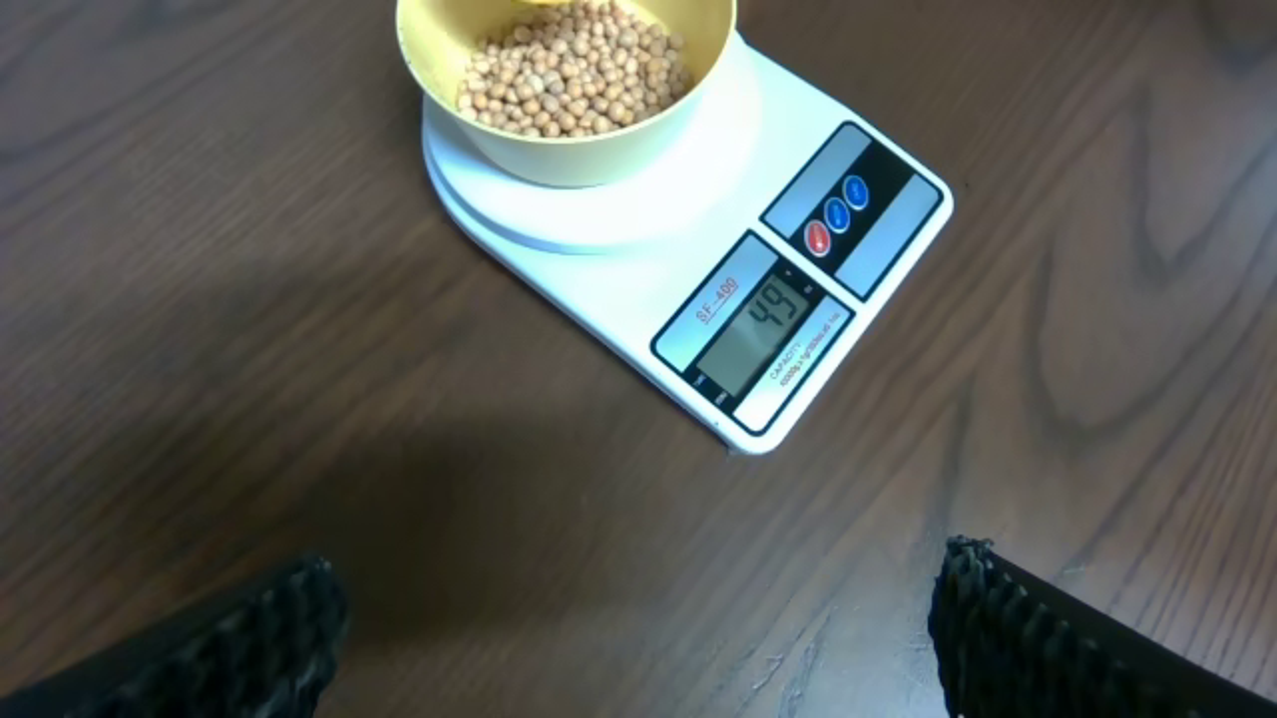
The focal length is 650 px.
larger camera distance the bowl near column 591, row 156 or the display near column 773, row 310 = the display
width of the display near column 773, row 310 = 1.9cm
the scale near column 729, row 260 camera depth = 26.0cm
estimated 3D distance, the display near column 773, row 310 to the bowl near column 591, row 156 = 9.2cm
